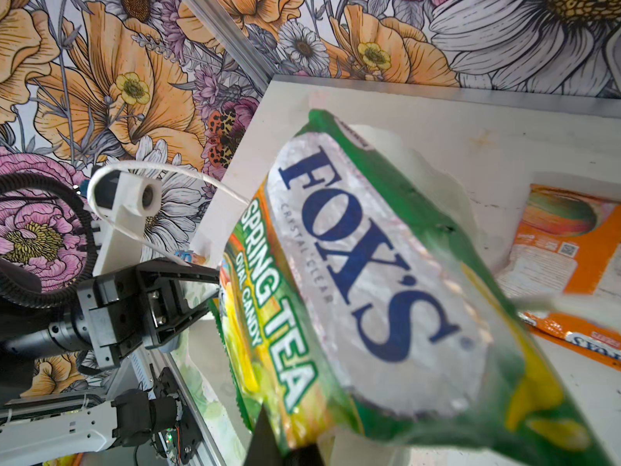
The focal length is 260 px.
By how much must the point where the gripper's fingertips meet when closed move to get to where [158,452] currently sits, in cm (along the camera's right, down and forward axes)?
(-29.3, 35.6, 38.0)

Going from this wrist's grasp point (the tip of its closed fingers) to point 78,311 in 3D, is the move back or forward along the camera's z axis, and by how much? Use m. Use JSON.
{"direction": "forward", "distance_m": 0.098}

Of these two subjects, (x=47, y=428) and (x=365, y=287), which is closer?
(x=365, y=287)

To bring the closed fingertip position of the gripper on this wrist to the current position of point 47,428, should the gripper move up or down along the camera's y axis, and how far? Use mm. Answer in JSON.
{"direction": "down", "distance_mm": 224}

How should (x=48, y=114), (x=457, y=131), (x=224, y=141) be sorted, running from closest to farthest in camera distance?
(x=457, y=131) < (x=48, y=114) < (x=224, y=141)

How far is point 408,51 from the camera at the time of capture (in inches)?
17.43

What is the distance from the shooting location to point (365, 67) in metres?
0.526

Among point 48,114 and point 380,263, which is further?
point 48,114

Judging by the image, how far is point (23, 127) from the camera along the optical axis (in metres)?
0.432

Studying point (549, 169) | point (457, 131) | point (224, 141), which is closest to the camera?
point (549, 169)

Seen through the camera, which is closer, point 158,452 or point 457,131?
point 457,131

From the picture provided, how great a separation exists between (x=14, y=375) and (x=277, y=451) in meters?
0.286

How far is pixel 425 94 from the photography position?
47.3cm

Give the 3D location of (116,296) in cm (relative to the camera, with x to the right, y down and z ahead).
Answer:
(-14.1, 4.3, 17.3)

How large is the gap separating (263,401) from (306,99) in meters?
0.631

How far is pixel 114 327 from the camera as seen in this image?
0.564 feet

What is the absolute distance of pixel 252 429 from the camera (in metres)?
0.077

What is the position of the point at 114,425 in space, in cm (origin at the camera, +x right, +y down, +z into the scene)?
(-34.2, 31.5, 40.3)

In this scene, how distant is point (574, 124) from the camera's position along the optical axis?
13.95 inches

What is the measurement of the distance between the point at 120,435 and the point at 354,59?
0.763 meters

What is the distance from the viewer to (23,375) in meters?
0.196

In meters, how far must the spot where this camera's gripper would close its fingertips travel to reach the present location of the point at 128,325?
0.160

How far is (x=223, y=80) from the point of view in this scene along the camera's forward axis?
0.671 m

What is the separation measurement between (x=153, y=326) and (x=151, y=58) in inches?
23.07

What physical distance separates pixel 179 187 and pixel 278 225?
0.699m

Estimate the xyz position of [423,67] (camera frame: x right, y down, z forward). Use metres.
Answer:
(0.178, -0.247, 0.459)

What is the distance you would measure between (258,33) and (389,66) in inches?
12.44
